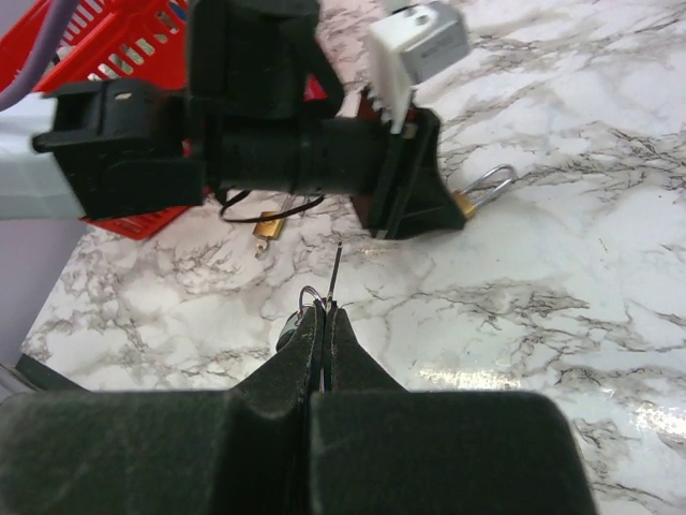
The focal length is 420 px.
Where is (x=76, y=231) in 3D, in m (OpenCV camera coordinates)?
(-0.500, -0.053, 0.774)

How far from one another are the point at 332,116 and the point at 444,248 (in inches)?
6.28

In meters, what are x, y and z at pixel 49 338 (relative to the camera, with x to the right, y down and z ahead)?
(-0.471, 0.125, 0.662)

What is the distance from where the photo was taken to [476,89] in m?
0.435

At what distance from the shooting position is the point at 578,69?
384mm

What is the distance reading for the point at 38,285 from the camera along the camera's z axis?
73.8cm

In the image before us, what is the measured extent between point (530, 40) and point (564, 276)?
0.873 ft

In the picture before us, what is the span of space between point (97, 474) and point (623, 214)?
36.3 centimetres

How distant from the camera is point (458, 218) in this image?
354mm

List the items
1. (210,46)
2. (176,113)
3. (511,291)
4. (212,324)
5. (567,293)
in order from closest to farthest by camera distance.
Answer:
1. (210,46)
2. (176,113)
3. (567,293)
4. (511,291)
5. (212,324)

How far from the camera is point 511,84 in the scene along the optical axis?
41.6 cm

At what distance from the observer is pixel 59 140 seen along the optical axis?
0.703 ft

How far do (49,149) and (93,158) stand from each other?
2.0 cm

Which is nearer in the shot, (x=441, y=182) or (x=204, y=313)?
(x=441, y=182)

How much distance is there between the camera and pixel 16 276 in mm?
713

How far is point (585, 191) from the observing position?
1.089 feet

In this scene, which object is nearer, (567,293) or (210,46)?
(210,46)

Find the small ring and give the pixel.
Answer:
[309, 295]
